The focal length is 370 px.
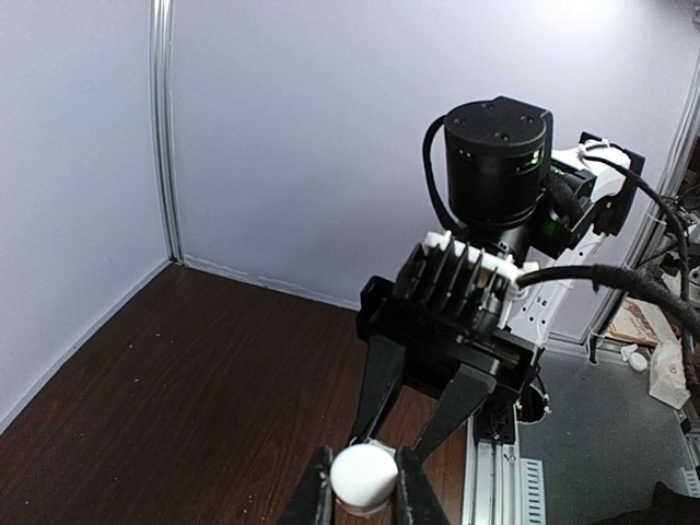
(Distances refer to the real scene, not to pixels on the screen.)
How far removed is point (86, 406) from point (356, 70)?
719mm

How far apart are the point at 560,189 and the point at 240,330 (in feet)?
1.94

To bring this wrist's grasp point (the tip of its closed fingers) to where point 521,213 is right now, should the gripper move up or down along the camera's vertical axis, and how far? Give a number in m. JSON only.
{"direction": "up", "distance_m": 0.088}

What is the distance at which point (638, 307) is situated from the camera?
0.85 metres

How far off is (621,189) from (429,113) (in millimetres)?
335

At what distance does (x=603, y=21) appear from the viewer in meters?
0.41

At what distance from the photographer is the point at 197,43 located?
0.59 m

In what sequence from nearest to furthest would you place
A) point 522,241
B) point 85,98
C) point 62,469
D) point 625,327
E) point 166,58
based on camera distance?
point 522,241 → point 62,469 → point 85,98 → point 166,58 → point 625,327

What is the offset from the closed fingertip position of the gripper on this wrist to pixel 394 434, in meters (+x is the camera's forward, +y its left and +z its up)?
(0.424, -0.051, -0.189)

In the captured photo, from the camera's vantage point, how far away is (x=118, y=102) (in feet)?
1.83

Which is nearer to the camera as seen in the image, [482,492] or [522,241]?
[522,241]

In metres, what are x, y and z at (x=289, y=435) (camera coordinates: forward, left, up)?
(0.495, 0.102, -0.236)

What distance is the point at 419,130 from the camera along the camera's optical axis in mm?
597

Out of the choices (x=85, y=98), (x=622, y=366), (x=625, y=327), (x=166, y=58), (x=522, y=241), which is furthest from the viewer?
(x=625, y=327)

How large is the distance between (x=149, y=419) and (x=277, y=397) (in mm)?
209

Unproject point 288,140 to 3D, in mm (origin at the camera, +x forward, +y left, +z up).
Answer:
(660, 136, 253)

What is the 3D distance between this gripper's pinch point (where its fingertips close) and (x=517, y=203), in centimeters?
16.1

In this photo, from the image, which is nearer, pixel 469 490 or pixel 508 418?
pixel 469 490

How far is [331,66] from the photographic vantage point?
0.57m

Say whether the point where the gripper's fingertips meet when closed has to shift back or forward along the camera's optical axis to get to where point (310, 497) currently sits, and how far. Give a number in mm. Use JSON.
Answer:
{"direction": "back", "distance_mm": 25}

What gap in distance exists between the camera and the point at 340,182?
679 millimetres

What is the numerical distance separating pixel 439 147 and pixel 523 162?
0.46m

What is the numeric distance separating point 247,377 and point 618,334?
83.9 centimetres

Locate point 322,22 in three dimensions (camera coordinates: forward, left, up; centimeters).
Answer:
(53.3, 6.5, 43.3)

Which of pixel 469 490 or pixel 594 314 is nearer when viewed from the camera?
pixel 469 490

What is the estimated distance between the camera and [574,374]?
644mm

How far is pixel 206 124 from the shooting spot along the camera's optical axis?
68.1 cm
